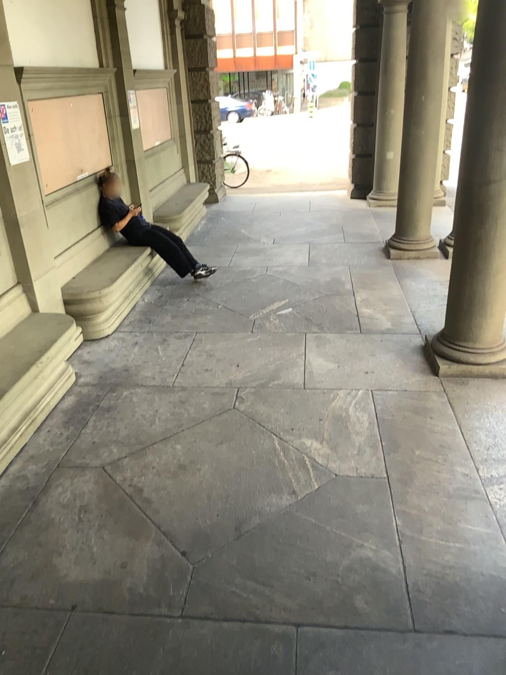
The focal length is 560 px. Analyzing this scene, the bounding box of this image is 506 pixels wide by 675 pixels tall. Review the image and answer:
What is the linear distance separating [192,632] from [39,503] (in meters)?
1.24

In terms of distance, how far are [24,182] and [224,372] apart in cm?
206

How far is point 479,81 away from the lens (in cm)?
372

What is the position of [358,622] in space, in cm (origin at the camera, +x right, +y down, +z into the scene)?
(45, 122, 234)

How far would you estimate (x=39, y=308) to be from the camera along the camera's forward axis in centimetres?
449

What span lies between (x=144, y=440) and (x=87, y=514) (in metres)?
0.70

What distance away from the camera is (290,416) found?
3824 mm

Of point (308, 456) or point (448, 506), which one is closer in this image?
point (448, 506)

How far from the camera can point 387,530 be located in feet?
9.28

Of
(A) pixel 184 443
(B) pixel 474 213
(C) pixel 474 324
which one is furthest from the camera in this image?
(C) pixel 474 324

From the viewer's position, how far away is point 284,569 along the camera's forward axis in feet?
8.61

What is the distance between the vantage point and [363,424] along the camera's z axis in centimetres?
371

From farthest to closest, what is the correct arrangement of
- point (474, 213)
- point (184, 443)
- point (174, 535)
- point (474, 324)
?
1. point (474, 324)
2. point (474, 213)
3. point (184, 443)
4. point (174, 535)

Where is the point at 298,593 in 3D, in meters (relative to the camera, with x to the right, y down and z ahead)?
(0.20, 1.17, 2.49)

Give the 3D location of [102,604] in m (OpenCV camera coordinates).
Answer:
(-0.66, 1.21, 2.48)

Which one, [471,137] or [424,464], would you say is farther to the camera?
[471,137]

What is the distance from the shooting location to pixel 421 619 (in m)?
2.35

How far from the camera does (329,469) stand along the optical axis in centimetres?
329

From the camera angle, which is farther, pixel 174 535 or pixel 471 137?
pixel 471 137

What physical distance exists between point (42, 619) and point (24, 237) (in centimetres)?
276

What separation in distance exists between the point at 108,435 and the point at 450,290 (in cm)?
264

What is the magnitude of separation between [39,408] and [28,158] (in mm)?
1889

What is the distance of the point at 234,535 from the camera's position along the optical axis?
2832mm
